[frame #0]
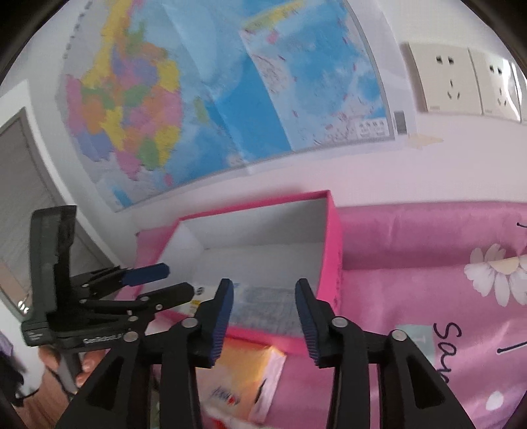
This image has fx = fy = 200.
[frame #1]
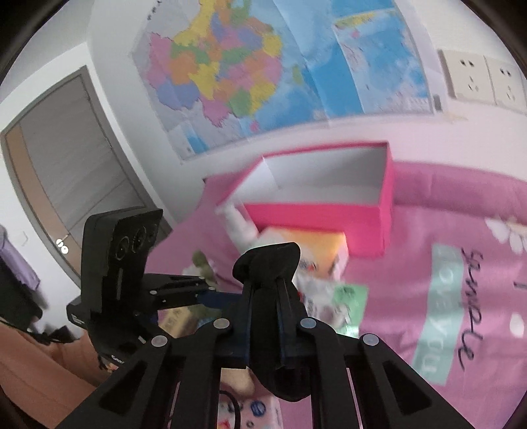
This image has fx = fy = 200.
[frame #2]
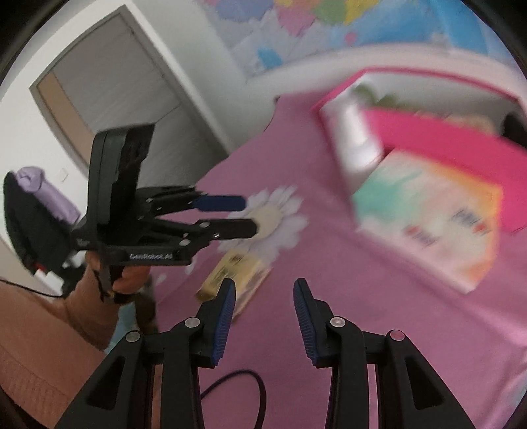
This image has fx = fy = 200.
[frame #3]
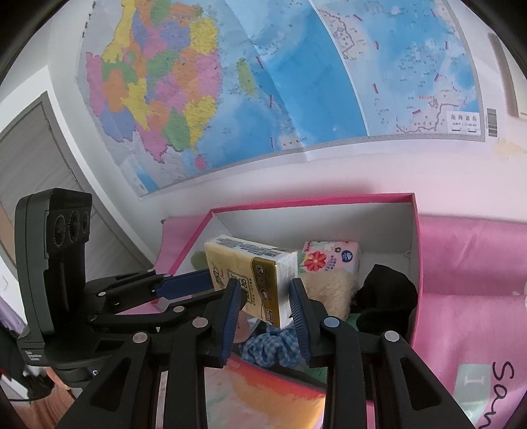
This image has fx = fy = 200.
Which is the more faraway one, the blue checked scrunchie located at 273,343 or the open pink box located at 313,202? The farther one is the open pink box.
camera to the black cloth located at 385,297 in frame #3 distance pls Approximately 12.0 cm.
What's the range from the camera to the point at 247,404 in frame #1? It's roughly 14.4 cm from the lens.
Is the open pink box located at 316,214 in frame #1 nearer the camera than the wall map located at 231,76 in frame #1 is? yep
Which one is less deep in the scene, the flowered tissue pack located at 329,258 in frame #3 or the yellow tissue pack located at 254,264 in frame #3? The yellow tissue pack is nearer the lens.
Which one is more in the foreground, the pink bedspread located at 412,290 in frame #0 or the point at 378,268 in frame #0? The pink bedspread located at 412,290 in frame #0, I think.
